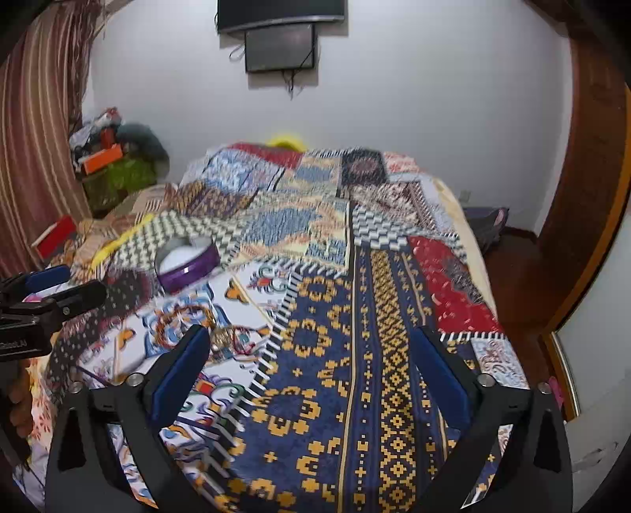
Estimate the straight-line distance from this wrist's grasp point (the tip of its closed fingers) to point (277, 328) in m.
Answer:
0.08

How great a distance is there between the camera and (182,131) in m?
1.35

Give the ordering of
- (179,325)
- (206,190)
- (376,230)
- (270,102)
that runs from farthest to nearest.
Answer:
(270,102) → (206,190) → (376,230) → (179,325)

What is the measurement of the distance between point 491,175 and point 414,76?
0.84m

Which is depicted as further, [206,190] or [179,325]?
[206,190]

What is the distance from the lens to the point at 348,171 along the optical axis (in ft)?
2.40

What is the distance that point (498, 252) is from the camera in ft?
4.28

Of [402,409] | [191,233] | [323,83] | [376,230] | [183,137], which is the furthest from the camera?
[183,137]

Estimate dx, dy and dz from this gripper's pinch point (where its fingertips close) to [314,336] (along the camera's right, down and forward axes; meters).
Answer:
(0.005, 0.027, 0.068)

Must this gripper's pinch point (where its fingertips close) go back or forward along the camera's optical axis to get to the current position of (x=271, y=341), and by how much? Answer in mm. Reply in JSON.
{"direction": "forward", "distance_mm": 62}

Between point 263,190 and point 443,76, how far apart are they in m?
1.30

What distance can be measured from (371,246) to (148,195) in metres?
1.11

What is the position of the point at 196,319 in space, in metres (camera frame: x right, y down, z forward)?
(-0.108, 0.056, 0.214)

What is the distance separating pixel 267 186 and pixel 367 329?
0.52 metres

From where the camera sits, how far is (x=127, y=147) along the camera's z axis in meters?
1.15

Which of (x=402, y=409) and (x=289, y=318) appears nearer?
(x=402, y=409)

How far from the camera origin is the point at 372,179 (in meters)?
0.67

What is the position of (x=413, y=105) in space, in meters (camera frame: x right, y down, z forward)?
(0.615, -0.899, 1.107)

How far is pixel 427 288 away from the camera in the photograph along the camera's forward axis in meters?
0.26

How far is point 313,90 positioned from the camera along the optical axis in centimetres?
114.7

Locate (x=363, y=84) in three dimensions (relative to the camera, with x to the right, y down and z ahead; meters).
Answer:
(0.315, -0.991, 1.082)

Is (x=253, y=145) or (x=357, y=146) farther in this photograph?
(x=357, y=146)

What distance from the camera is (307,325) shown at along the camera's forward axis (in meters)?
0.21

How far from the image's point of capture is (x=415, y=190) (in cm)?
59.3

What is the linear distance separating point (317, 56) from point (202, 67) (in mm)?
723

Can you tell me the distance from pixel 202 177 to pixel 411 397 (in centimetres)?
64.5

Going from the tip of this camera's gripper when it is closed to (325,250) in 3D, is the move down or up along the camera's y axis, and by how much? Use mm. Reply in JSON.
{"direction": "up", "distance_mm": 50}
